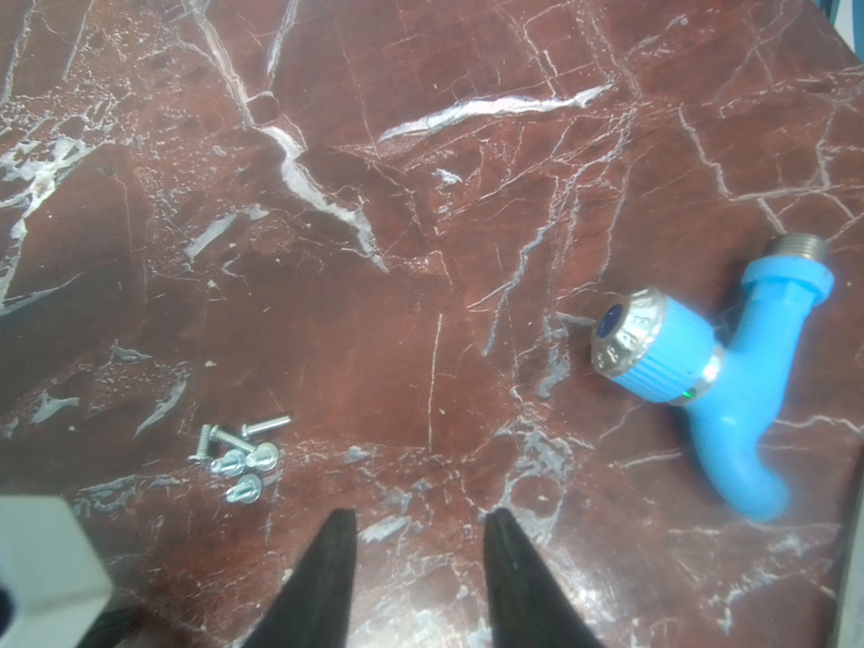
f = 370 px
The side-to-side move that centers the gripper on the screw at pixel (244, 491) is 8 centimetres left.
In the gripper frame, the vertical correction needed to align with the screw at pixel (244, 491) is 5 centimetres down.
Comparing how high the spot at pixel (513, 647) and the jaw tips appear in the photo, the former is lower.
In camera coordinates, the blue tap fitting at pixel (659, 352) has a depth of 13 centimetres.
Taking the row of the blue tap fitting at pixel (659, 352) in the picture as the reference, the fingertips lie below it.
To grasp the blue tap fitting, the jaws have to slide right.
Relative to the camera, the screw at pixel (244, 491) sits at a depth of 17 centimetres.
